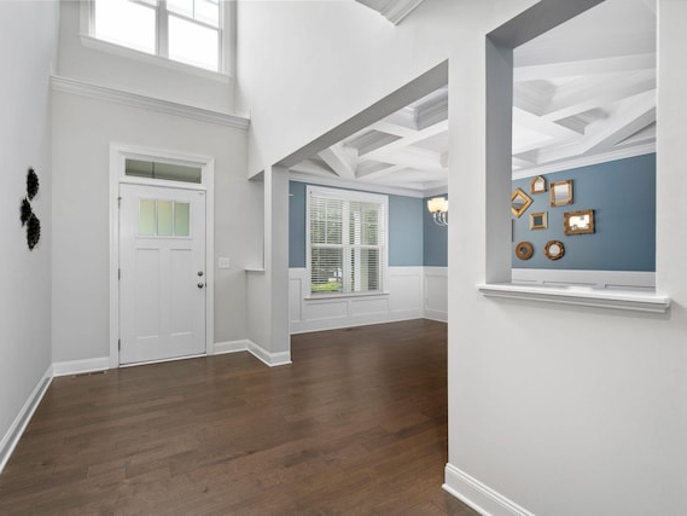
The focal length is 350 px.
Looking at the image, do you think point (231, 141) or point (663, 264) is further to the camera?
point (231, 141)

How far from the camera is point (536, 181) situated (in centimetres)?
518

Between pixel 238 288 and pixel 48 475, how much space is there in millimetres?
2746

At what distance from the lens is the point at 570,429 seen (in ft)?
4.41

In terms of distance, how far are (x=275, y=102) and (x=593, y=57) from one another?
2.83 meters

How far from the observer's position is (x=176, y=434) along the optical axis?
7.74ft

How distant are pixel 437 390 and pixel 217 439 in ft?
6.04

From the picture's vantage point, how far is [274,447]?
219cm

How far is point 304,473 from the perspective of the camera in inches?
76.0

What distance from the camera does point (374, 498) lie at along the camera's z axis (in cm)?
173

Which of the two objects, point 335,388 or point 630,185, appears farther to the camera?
point 630,185

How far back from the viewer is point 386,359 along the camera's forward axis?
162 inches

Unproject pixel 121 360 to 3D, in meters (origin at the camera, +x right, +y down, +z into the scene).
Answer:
(-2.43, 1.12, 3.83)

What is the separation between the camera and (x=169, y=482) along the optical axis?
1.85 metres

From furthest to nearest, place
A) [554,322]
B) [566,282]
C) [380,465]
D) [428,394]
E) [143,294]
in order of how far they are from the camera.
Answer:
[566,282]
[143,294]
[428,394]
[380,465]
[554,322]

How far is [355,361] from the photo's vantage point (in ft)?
13.2

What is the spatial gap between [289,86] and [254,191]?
152cm

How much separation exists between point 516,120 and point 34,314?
15.3 ft

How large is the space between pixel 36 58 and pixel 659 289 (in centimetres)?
430

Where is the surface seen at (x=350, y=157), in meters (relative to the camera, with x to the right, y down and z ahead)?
(0.11, -1.51, 5.31)

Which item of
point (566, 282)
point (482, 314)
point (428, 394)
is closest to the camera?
point (482, 314)

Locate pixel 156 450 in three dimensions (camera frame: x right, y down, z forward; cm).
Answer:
(-115, 118, 216)

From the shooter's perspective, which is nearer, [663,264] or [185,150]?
[663,264]
